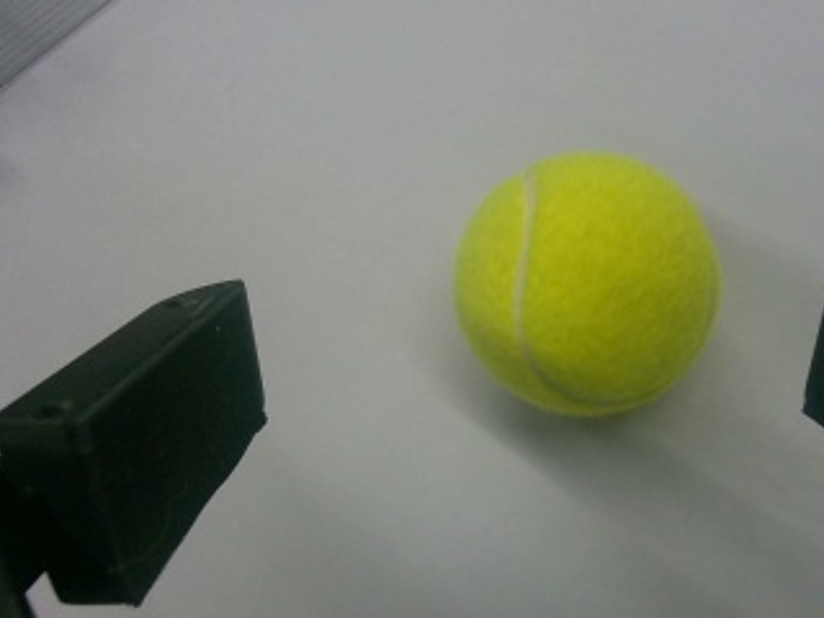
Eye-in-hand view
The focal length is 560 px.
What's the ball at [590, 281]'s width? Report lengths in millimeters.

60 mm

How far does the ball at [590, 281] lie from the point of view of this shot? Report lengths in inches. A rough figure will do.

4 in

